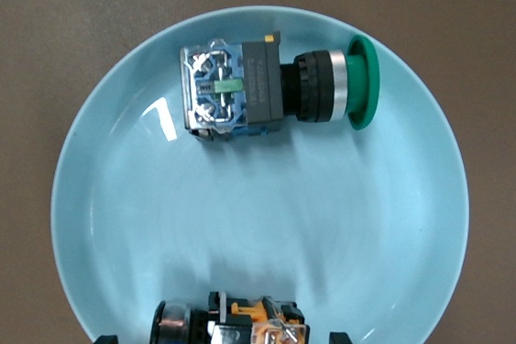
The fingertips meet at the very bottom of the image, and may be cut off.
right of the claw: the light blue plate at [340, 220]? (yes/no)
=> Yes
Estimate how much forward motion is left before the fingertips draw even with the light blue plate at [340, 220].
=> 1.3 centimetres
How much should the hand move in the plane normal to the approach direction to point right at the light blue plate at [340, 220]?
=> Right by 5.5 centimetres / up by 5.5 centimetres
